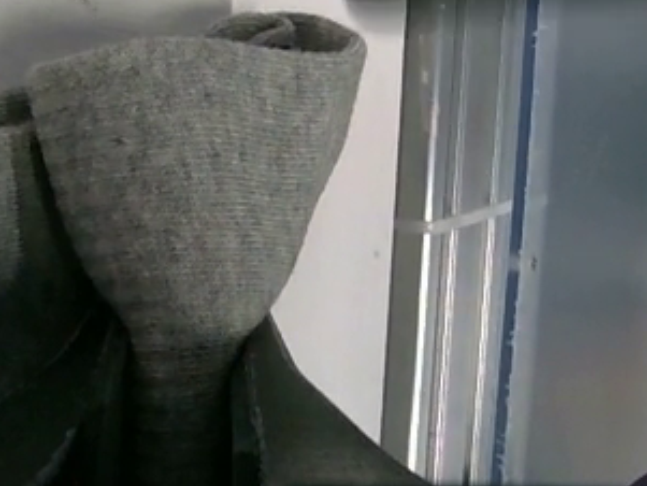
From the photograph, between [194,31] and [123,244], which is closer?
[123,244]

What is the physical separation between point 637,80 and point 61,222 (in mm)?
360

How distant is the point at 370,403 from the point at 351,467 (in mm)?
163

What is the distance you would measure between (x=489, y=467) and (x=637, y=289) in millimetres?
195

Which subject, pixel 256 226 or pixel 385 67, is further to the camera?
pixel 385 67

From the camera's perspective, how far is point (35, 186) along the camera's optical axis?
125 millimetres

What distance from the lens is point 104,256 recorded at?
0.119 m

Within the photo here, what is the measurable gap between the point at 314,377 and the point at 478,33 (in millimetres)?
123

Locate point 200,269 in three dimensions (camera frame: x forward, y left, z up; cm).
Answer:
(11.7, 1.7, -0.4)

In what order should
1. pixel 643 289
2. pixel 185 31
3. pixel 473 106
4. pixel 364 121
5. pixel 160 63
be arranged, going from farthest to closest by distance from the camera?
pixel 643 289 > pixel 473 106 > pixel 364 121 > pixel 185 31 > pixel 160 63

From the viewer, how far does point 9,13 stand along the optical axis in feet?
0.412

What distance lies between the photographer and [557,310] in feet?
1.172

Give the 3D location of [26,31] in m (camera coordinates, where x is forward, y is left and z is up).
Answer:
(0.129, 0.047, 0.034)

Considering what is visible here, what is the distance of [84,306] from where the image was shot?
5.37 inches

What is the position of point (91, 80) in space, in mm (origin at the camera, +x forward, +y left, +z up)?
(116, 33, 23)

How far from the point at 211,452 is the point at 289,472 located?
44 mm

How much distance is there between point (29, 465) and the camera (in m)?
0.074

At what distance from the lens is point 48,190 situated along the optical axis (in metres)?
0.127

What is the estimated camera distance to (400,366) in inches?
9.89

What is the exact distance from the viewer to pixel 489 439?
1.011 ft

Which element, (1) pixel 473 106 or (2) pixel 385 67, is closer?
(2) pixel 385 67

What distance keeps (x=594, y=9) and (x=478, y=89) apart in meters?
0.118

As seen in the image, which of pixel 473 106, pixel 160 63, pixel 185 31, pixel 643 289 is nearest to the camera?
pixel 160 63
